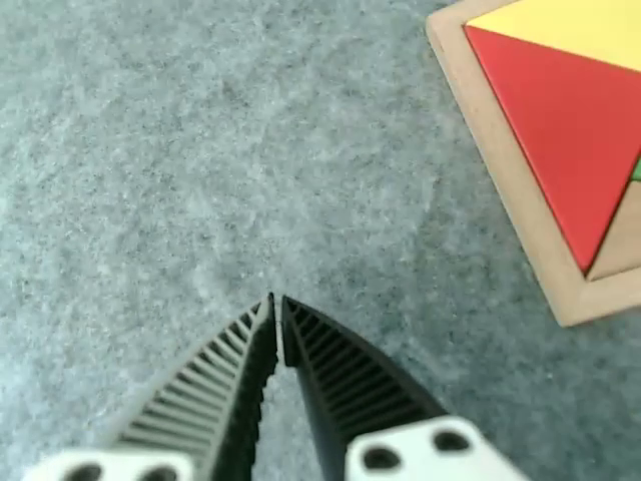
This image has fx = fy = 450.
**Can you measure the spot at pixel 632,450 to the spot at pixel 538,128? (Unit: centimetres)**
10.1 cm

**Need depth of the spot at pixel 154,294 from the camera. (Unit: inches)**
7.0 in

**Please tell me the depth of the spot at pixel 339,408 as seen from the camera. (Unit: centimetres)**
8.7 cm

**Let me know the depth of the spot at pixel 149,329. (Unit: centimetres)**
17.5 cm

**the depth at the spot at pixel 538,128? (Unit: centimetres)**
15.0 cm

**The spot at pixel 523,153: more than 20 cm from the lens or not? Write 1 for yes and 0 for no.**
0

